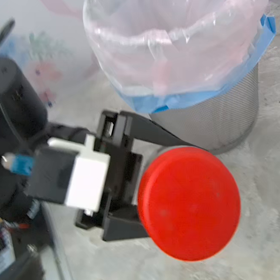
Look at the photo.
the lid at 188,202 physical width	6.1 cm.
